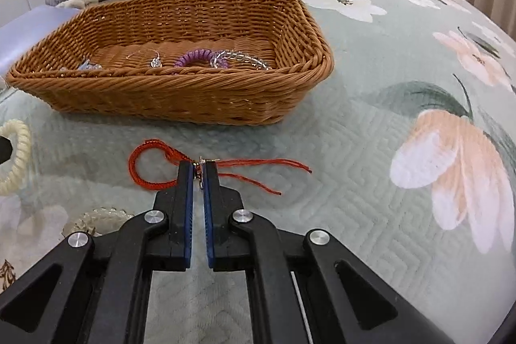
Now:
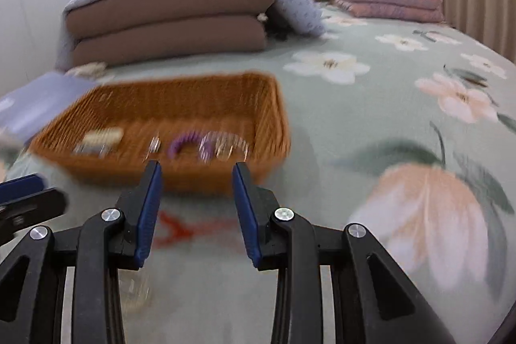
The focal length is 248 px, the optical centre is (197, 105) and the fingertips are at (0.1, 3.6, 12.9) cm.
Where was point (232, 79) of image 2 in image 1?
out of view
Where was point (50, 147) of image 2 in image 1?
[30, 73]
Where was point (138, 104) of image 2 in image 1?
[136, 24]
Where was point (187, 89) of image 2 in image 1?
[193, 7]
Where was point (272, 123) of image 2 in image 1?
[302, 39]
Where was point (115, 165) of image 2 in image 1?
[107, 84]
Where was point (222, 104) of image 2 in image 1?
[234, 24]
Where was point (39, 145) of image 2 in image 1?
[17, 72]
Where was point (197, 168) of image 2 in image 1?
[212, 79]
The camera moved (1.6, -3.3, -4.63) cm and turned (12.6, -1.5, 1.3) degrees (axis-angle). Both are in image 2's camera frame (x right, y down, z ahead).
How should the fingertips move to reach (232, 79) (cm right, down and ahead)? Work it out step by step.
Match in image 1: out of view, so can't triangulate
Depth by eye ~ 33.0 cm
Right of the camera = (x - centre x) * depth / focal length = (232 - 197) * 33.0 / 248 = 4.7 cm
Down from the camera = (y - centre y) * depth / focal length = (79 - 105) * 33.0 / 248 = -3.5 cm
Offset = (right, down, depth) - fingertips = (4.7, -3.5, 33.0) - (0.1, 3.6, 12.9) = (4.6, -7.1, 20.1) cm
Is that point where the fingertips would close? no
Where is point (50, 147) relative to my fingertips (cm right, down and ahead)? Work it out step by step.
Match in image 1: (30, 73)
Lens distortion: too large to triangulate
Depth by eye ~ 26.7 cm
Right of the camera ~ -18.5 cm
Down from the camera ~ 5.2 cm
Offset = (right, down, depth) - fingertips = (-18.5, 5.2, 26.7) - (0.1, 3.6, 12.9) = (-18.6, 1.6, 13.8) cm
Is that point where the fingertips would close? no
